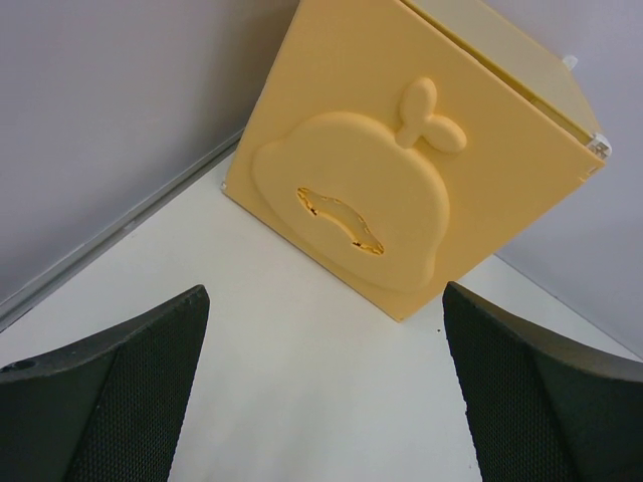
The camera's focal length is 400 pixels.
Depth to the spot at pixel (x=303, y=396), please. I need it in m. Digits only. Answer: 0.47
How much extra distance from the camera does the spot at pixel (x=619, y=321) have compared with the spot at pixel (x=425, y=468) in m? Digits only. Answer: 0.42
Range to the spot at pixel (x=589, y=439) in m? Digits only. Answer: 0.07
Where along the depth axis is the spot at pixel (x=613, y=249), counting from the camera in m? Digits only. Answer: 0.82
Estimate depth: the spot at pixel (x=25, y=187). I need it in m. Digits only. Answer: 0.35
